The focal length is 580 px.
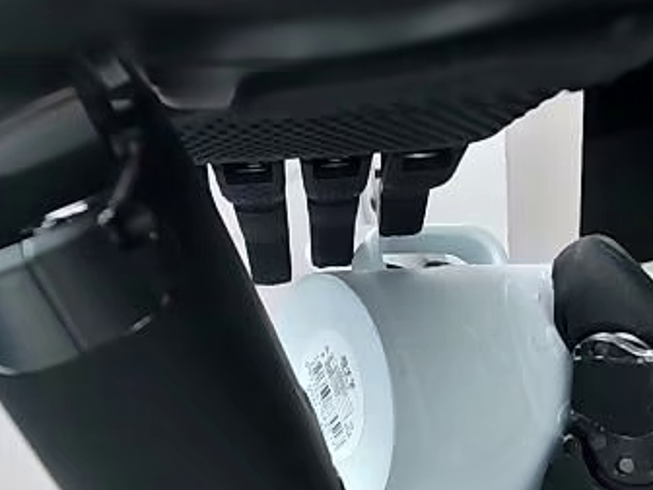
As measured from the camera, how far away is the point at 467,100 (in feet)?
0.22

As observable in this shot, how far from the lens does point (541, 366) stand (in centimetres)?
16.2

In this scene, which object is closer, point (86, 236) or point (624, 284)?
point (86, 236)

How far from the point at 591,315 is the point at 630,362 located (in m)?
0.02

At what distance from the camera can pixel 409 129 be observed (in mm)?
80

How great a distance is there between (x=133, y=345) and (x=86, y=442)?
13mm

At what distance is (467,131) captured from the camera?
8.2 centimetres

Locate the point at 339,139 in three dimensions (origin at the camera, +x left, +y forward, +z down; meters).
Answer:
(-0.001, 0.082, -0.014)

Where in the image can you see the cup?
[430,389]

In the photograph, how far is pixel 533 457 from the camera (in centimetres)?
15.8

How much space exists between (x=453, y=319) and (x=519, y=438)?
3.7cm

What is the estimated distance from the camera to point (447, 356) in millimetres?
156

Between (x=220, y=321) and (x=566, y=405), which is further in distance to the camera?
(x=566, y=405)

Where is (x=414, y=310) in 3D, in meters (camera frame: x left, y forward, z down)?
(-0.023, 0.158, 0.018)

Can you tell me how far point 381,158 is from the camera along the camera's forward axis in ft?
0.44

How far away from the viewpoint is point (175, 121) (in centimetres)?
6.5
